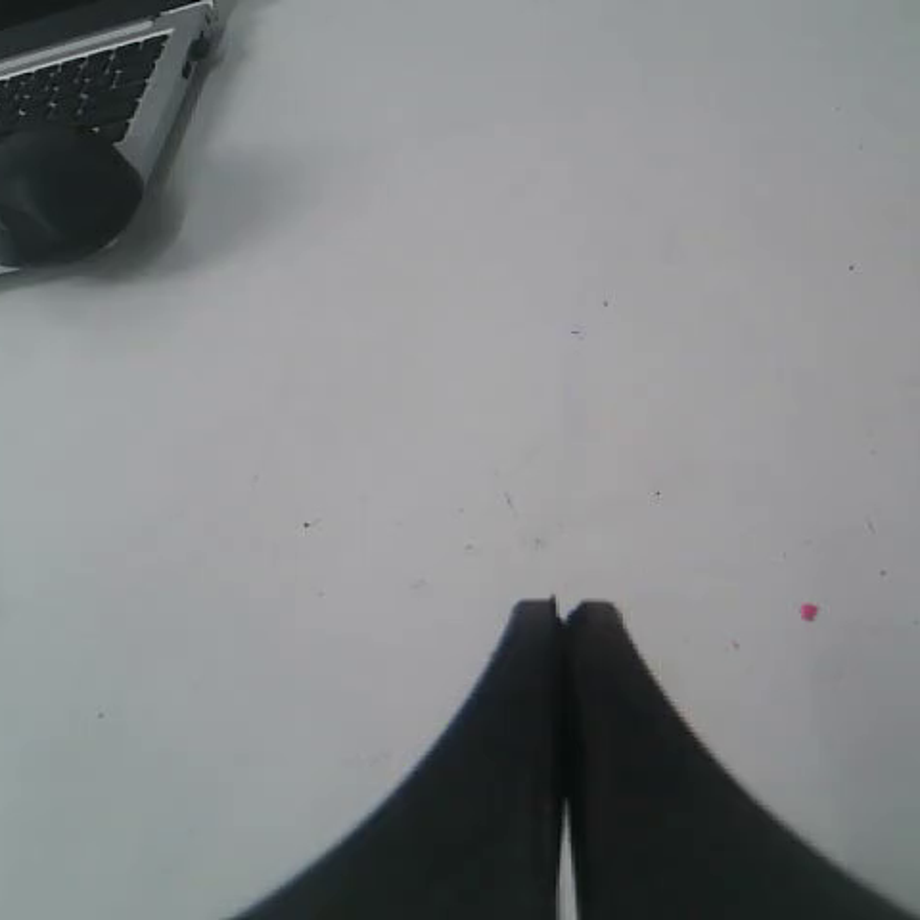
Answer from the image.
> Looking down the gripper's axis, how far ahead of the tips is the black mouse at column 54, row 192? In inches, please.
Approximately 11.7 inches.
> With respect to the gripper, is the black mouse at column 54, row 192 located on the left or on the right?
Confirmed: left.
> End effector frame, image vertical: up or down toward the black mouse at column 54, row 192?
Shift up.
